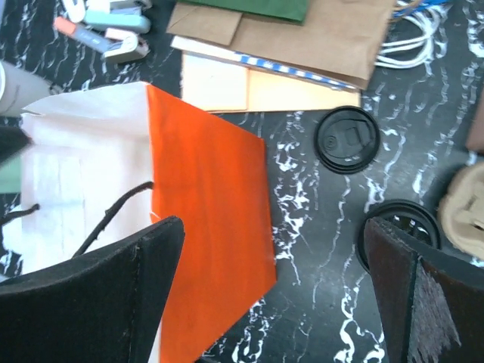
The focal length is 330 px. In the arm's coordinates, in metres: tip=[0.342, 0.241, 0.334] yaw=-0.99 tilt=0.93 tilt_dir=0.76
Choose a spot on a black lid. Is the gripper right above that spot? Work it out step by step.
Black lid: at (347, 131)
Going straight down, the gripper lands at: (334, 205)
Gap right in the picture ≈ 0.022 m
Gap up in the picture ≈ 0.095 m
Picture right, in the arm's axes = (cos(yaw), sin(yaw)) = (cos(-0.99), sin(-0.99)) = (0.549, -0.836)
Picture up, in the arm's axes = (-sin(yaw), cos(yaw)) = (0.836, 0.549)
Move = gap right · picture right + gap up · picture up = 0.022 · (0.549, -0.836) + 0.095 · (0.836, 0.549) = (0.091, 0.034) m
Goal = tip + move = (0.342, 0.241) + (0.091, 0.034) = (0.433, 0.275) m
Length of the move = √(0.091² + 0.034²) = 0.097 m
Lined up (within 0.02 m)? 0.097 ≥ 0.02, so no
